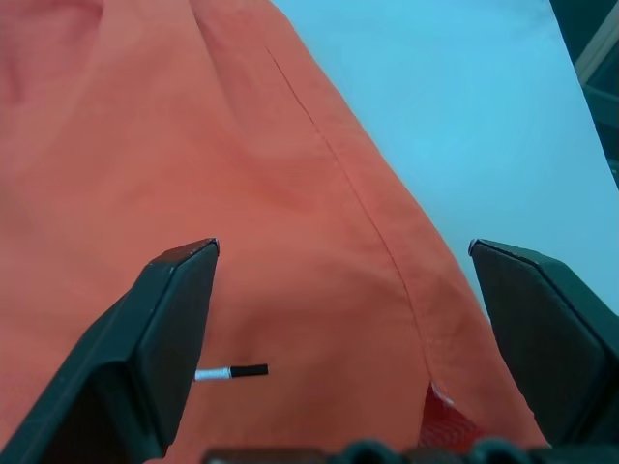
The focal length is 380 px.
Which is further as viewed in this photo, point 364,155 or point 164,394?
point 364,155

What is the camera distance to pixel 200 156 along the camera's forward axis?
0.148 m

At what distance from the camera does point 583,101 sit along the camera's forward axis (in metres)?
0.216

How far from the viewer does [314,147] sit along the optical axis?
0.153m

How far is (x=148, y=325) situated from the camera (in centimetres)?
6.4

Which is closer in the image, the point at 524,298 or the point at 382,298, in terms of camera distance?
the point at 524,298

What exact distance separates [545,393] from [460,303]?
40mm

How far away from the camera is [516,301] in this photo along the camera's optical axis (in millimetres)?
82

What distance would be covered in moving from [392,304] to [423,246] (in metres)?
0.022

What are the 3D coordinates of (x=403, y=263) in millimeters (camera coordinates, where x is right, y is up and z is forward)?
(29, -10, 119)

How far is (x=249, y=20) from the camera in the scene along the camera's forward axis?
207 millimetres

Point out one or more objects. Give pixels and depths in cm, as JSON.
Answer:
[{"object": "small black-and-white tag", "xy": [233, 371], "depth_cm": 10.4}]

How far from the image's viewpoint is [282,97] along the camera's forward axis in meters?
0.175

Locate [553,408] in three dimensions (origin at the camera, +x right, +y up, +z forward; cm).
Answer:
(4.5, -3.3, 7.0)

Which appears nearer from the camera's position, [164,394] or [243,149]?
[164,394]

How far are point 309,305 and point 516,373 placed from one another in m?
0.054

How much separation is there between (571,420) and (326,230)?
0.272 feet

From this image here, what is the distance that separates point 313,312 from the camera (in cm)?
11.0
